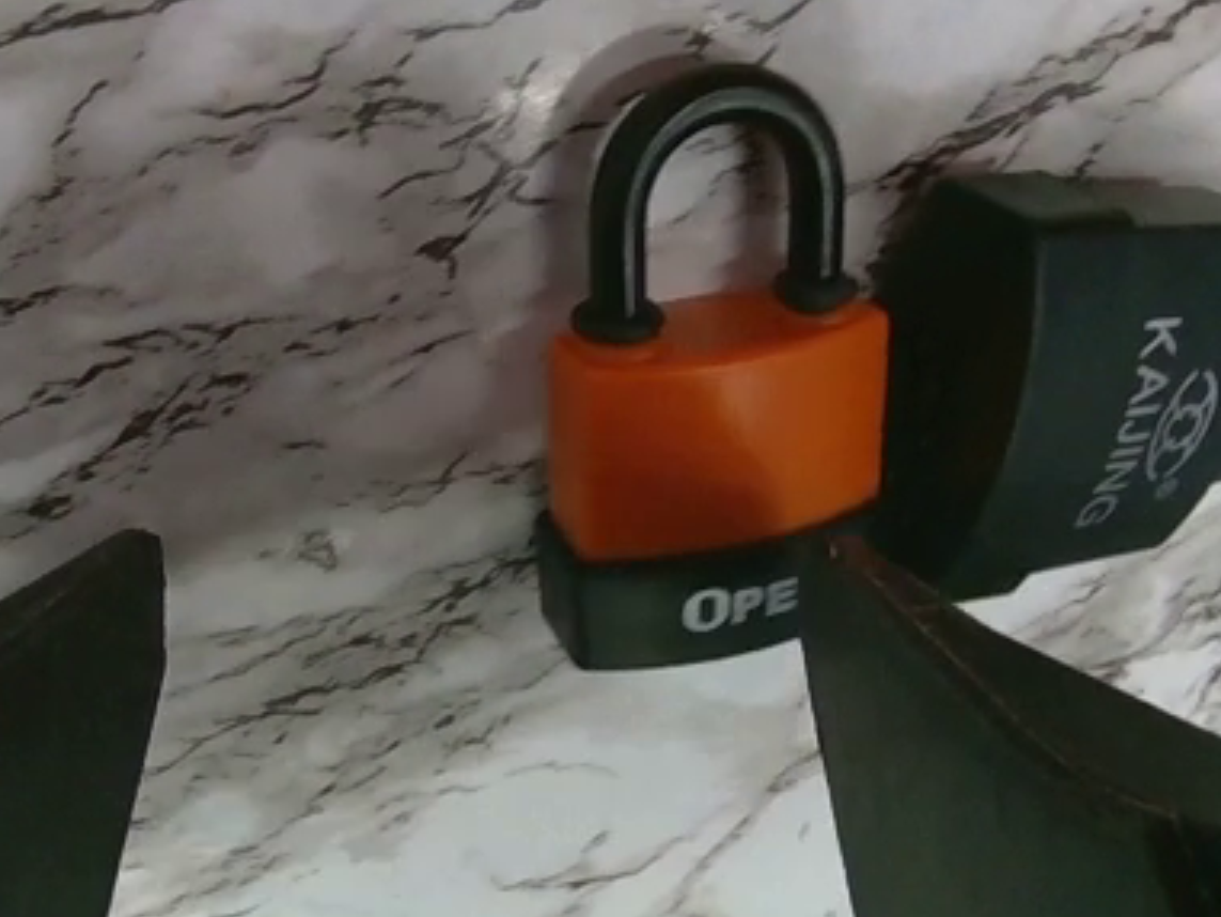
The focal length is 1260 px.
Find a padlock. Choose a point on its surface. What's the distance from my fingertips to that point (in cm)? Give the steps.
Where the fingertips would meet: at (483, 555), depth ≈ 14.9 cm
Padlock: at (716, 421), depth ≈ 14.7 cm
Ahead = object depth − fingertip depth = 14.7 − 14.9 = -0.2 cm
Right of the fingertips ≈ 2.7 cm
Down from the fingertips ≈ -1.6 cm
Total distance = √(ahead² + right² + down²) = √((-0.2)² + 2.7² + (-1.6)²) = 3.1 cm
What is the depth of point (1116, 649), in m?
0.232
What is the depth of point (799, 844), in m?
0.228
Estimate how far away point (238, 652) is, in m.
0.165
